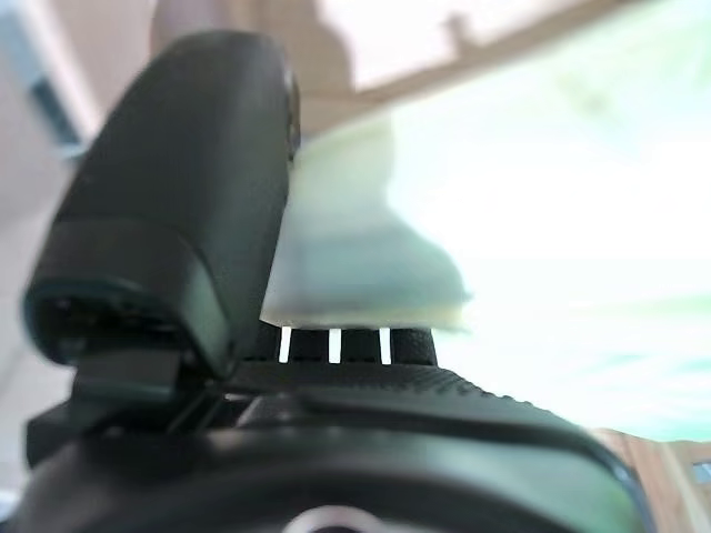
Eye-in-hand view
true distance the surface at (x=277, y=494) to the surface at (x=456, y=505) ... 2 centimeters
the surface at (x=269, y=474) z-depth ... 4 centimeters
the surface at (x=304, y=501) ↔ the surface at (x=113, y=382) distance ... 3 centimeters
